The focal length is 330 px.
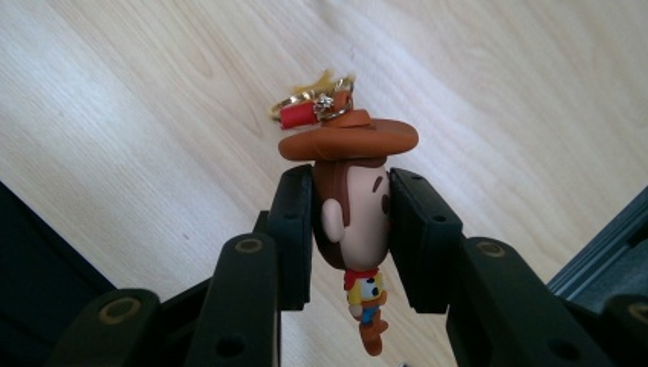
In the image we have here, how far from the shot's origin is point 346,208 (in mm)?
92

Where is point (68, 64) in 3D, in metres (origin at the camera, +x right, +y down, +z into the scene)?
(-0.151, -0.070, 0.195)

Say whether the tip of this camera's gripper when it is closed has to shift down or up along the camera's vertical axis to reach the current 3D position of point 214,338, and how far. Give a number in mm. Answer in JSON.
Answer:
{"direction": "down", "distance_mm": 17}

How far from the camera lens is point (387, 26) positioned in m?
0.22

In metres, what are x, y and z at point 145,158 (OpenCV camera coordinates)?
(-0.110, -0.015, 0.206)

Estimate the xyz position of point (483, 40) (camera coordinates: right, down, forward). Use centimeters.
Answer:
(11.3, -10.1, 23.3)

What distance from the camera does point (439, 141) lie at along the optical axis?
0.768 ft

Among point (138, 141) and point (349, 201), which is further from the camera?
point (138, 141)

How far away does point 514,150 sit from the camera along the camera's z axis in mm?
243

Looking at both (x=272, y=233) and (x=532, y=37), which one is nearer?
(x=272, y=233)

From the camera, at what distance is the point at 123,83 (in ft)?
0.66

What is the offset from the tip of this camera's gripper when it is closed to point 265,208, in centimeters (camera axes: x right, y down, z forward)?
(-4.7, 1.0, 10.7)

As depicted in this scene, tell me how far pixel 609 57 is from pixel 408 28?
6.28 inches

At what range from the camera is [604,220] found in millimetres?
259

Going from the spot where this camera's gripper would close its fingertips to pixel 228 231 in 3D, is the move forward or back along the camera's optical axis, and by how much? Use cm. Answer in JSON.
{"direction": "forward", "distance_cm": 10.4}

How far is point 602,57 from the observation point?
248 mm

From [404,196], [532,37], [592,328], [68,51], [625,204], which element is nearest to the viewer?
[592,328]

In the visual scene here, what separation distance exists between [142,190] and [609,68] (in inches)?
13.53

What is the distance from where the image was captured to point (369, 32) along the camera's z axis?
0.22 m

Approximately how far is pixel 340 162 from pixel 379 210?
17mm

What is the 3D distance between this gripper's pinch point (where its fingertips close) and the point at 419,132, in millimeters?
139

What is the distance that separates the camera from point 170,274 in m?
0.21

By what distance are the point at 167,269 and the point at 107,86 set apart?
0.12 metres

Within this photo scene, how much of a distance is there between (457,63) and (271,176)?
0.496 feet

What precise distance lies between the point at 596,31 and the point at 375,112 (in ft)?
0.59

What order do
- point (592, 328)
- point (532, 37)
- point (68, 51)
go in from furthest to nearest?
point (532, 37) → point (68, 51) → point (592, 328)

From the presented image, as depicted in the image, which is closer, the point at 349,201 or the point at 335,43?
the point at 349,201
